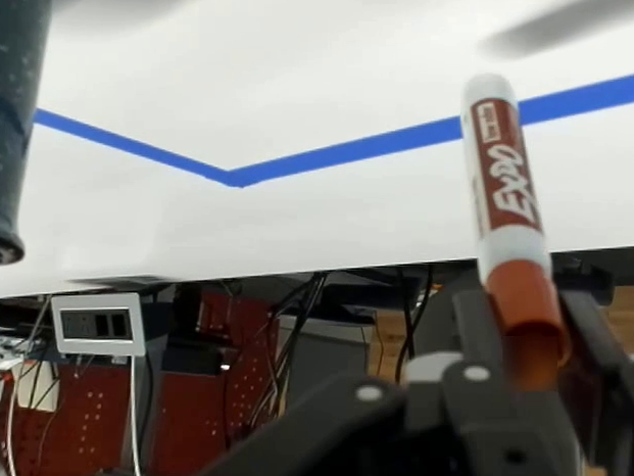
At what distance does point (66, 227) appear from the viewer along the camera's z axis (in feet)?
2.216

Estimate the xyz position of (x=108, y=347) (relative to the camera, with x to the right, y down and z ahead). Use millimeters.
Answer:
(-265, 141, 985)

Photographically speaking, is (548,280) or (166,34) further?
(166,34)

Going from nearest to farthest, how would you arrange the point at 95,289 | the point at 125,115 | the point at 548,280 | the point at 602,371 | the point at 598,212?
1. the point at 602,371
2. the point at 548,280
3. the point at 125,115
4. the point at 598,212
5. the point at 95,289

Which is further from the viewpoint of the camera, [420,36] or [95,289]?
[95,289]

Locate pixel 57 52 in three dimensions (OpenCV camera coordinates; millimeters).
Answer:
(-100, -72, 302)

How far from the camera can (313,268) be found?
2.507ft

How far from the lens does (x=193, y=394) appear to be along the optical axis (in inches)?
170.47

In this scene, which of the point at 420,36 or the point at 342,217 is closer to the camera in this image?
the point at 420,36

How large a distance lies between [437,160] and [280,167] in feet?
0.305

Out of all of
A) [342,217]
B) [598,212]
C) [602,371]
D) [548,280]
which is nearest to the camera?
[602,371]

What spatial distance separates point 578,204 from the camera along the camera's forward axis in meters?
0.425

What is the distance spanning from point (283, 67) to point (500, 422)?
20.9 cm

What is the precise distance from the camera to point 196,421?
4.346m

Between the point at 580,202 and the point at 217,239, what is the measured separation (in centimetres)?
33.3

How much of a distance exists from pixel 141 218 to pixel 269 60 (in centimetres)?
34.1

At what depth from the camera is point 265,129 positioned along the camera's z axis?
0.359m

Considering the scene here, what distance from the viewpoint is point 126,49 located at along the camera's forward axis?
290mm

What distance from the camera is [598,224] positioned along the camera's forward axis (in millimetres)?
460

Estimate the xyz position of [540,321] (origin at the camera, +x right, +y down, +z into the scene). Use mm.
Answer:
(45, 17, 147)

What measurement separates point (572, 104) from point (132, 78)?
0.179m

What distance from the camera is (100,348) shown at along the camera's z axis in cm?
99.9

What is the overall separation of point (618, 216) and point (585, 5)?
9.56 inches
